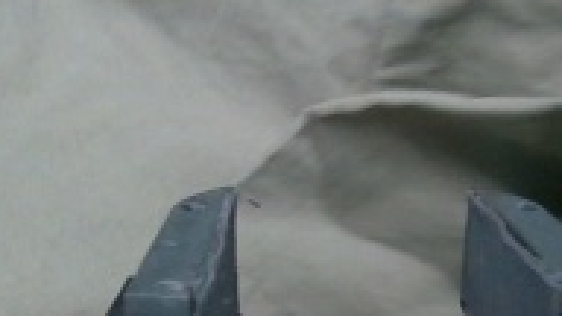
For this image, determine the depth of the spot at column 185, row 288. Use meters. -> 0.073m
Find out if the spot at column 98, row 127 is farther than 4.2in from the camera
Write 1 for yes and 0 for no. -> 1
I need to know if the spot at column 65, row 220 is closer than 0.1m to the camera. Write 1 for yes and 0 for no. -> 0
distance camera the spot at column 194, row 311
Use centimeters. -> 7.2cm
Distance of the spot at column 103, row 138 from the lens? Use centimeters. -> 19.0cm
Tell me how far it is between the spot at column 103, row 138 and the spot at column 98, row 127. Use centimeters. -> 0.5cm
